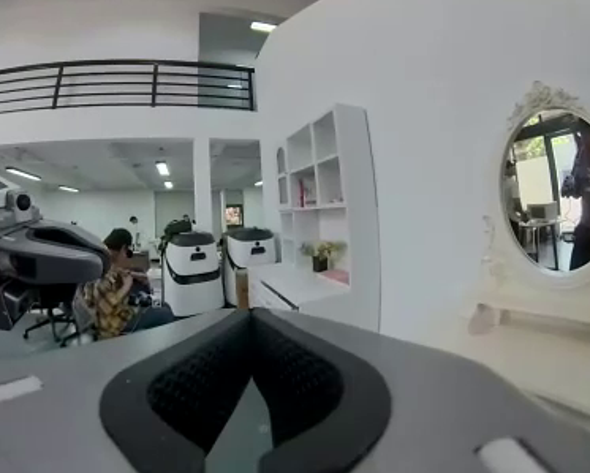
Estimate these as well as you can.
Prompt: What's the length of the vector from pixel (418, 98) to pixel (271, 122), in meters?
Response: 2.21 m.

Prompt: Camera distance of pixel (139, 38), in meters?
Response: 2.52 m.

Prompt: Between pixel (290, 177) and pixel (261, 75), which is further from where the shot was taken?
Response: Pixel (261, 75).

Prompt: Pixel (141, 147) or pixel (261, 244), farther from camera?
Response: Pixel (141, 147).

Prompt: What's the camera depth reading for pixel (271, 122), in meters?
Response: 2.93 m.

Prompt: How far is pixel (418, 98) from where the picture was taken, in meters?
Response: 1.12 m.

